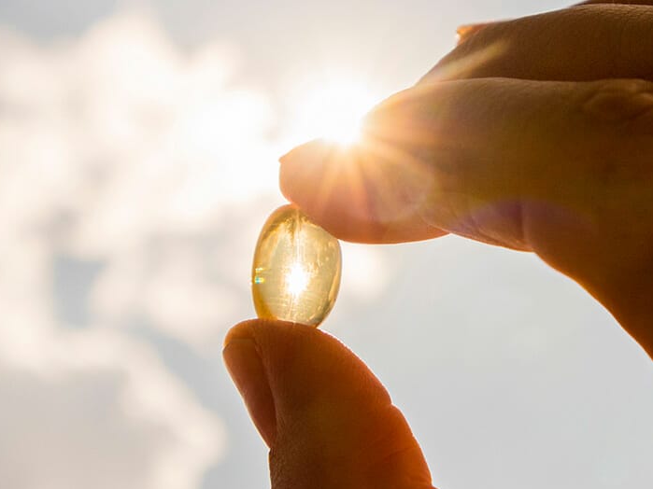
Quick one: depth of the oval supplement pill at pixel (295, 269), in centimetres?
Answer:
12.4 cm
Give your best guess for how wide the oval supplement pill at pixel (295, 269) is. [centimetres]
Answer:
1.1 cm
